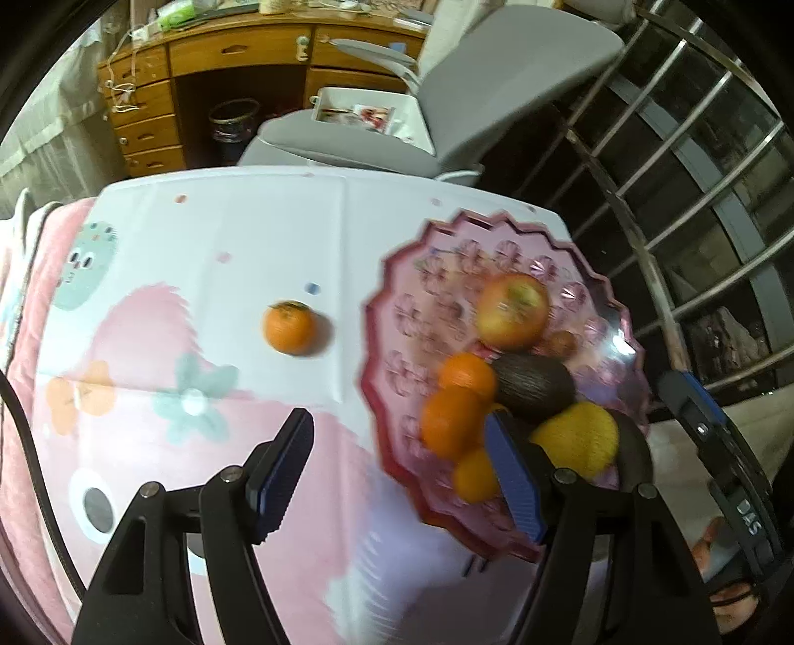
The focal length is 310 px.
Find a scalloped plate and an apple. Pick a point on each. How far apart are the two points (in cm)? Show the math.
Scalloped plate: pixel (397, 278), depth ≈ 19.9 cm
Apple: pixel (514, 310), depth ≈ 21.8 cm
Difference in the image plane ≈ 9.0 cm
Depth difference = 21.8 − 19.9 = 1.9 cm
Total distance = √(difference in the image plane² + depth difference²) = √(9.0² + 1.9²) = 9.2 cm
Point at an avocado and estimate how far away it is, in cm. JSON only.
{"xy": [534, 392], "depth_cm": 21.1}
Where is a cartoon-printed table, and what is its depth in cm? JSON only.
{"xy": [238, 233], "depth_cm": 25.3}
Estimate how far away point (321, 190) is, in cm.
29.5
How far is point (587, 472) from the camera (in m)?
0.164
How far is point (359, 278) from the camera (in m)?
0.266
